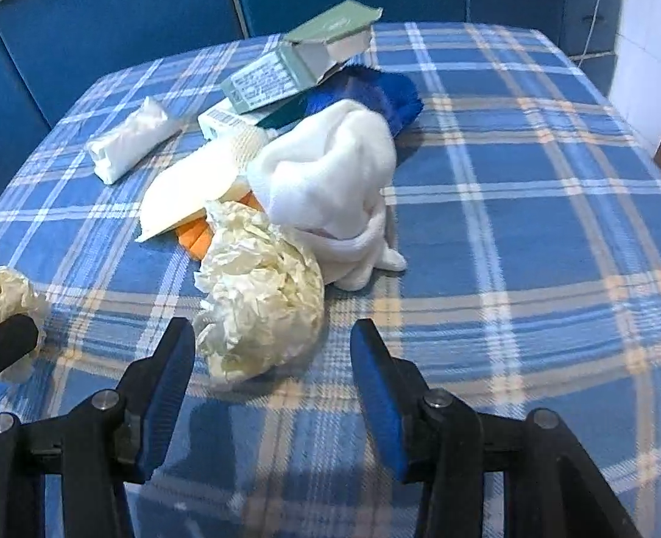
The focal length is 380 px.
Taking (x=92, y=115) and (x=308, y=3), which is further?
(x=308, y=3)

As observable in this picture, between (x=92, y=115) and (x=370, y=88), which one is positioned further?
(x=92, y=115)

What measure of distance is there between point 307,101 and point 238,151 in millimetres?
59

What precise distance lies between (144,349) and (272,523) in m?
0.097

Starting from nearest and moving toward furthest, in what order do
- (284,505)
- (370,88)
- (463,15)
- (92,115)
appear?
(284,505) < (370,88) < (92,115) < (463,15)

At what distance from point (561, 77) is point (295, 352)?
317mm

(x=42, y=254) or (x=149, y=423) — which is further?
(x=42, y=254)

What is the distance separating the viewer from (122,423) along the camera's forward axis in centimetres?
7.0

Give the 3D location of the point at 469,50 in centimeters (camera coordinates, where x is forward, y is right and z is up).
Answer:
(29.0, 13.8, 19.7)

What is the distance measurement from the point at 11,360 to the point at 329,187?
15.5 centimetres

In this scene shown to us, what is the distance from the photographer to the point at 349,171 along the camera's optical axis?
115 millimetres

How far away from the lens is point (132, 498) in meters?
0.115

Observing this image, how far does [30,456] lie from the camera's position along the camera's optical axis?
0.186ft

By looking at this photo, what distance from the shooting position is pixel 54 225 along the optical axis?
0.218 meters

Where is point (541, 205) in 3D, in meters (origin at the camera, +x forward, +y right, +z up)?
(0.177, 0.115, 0.031)

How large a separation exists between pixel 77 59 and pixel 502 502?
68.4cm

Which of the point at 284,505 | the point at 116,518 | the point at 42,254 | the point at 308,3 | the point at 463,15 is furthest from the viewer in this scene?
the point at 463,15

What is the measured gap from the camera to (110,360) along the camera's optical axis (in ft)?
0.502

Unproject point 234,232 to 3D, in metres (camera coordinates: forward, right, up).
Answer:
(0.131, -0.035, 0.013)

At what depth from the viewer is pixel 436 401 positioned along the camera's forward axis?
3.25 inches

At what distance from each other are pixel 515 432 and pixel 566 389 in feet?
0.220

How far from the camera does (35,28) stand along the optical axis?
34.1 centimetres

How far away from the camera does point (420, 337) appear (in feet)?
0.482
